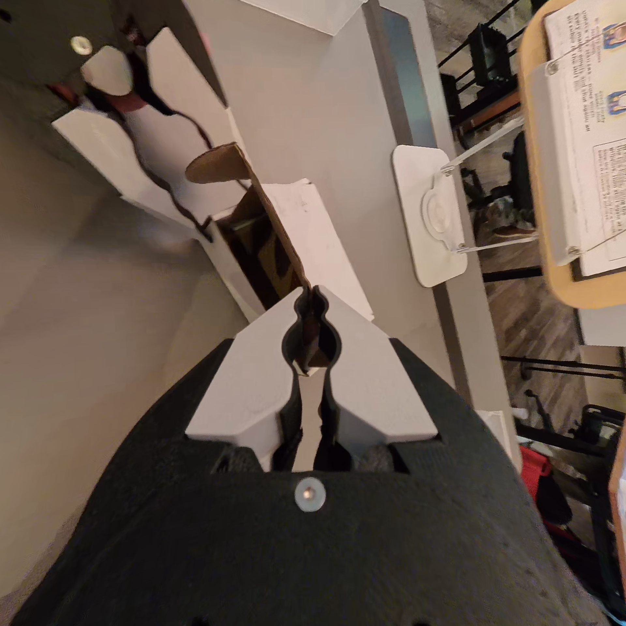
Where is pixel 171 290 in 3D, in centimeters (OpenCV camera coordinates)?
(-12.2, -1.9, 22.6)

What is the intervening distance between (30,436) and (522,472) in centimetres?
291.1

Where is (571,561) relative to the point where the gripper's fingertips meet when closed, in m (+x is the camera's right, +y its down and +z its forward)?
(2.113, 2.046, 1.996)

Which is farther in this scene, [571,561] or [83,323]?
[571,561]

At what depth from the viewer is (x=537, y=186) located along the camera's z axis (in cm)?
30.7

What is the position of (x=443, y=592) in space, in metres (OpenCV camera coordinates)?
(0.019, 0.041, 0.039)

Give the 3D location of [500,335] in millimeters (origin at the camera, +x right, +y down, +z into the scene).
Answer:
(1669, 199, 2340)

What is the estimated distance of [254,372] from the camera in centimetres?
8.1

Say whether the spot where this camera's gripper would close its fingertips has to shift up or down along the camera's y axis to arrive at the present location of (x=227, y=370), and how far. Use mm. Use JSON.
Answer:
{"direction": "down", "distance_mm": 33}

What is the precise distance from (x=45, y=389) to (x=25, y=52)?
0.188 m

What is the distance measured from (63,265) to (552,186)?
1.548ft

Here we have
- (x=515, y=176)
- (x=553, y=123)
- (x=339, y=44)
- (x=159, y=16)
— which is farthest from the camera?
(x=515, y=176)

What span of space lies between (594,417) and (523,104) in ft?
9.928

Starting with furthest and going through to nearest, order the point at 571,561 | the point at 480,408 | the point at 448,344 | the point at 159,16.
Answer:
the point at 571,561 > the point at 480,408 > the point at 448,344 > the point at 159,16

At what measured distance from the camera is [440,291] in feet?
1.507

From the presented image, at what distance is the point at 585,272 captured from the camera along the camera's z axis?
0.972 feet

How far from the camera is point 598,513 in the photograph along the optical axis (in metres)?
1.626

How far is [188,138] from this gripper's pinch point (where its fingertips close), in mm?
204

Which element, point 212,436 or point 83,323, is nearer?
point 212,436

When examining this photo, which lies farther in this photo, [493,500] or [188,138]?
[188,138]

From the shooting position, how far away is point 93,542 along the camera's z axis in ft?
0.152

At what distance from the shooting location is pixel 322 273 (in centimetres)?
16.7

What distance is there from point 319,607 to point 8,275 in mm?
252

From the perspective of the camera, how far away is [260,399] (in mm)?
72

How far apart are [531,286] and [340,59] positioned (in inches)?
132.89

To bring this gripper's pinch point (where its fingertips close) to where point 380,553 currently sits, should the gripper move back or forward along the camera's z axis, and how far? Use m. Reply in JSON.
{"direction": "back", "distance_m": 0.110}

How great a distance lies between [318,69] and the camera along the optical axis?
0.327 metres
